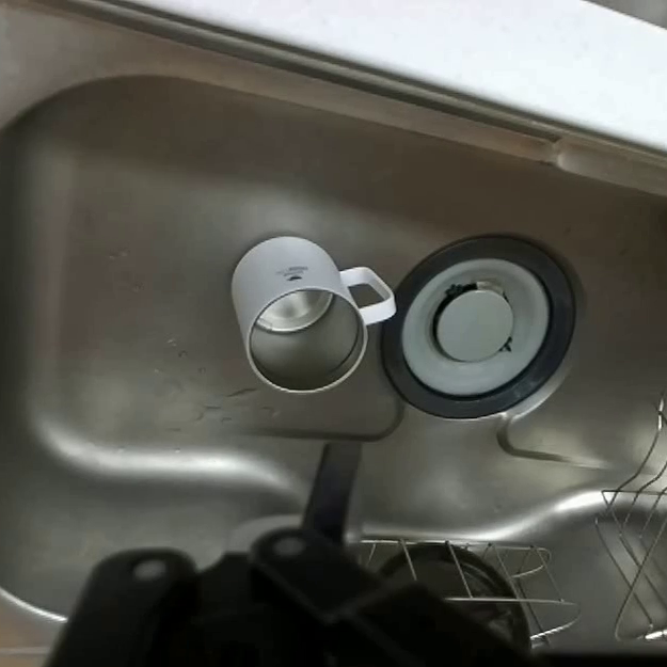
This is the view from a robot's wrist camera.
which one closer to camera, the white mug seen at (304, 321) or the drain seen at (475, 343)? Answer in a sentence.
Measured from the camera, the closer of the white mug seen at (304, 321) and the drain seen at (475, 343) is the white mug.
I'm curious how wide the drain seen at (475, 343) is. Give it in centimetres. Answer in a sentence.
From the image, the width of the drain seen at (475, 343) is estimated at 18.0 centimetres.
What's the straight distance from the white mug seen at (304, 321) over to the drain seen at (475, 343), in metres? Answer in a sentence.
Measured point to point, the white mug seen at (304, 321) and the drain seen at (475, 343) are 0.177 metres apart.
